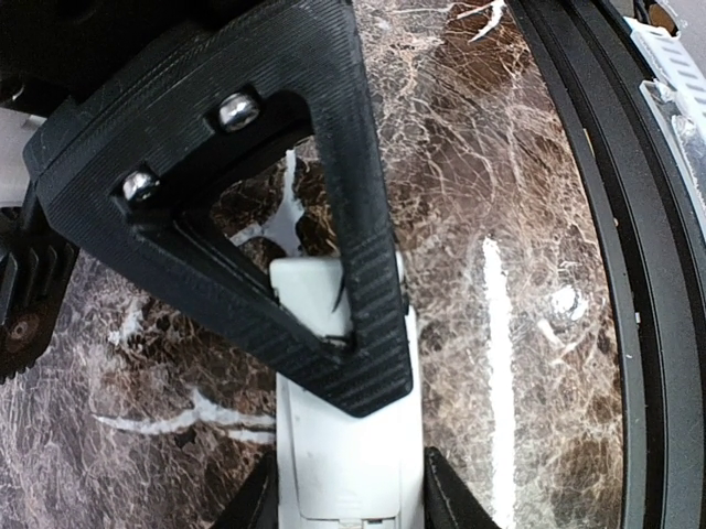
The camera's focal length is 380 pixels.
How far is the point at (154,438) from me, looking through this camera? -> 10.6 cm
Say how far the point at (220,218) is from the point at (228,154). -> 7.0 cm
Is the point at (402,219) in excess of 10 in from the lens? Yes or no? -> no
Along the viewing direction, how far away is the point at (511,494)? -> 8.9 cm
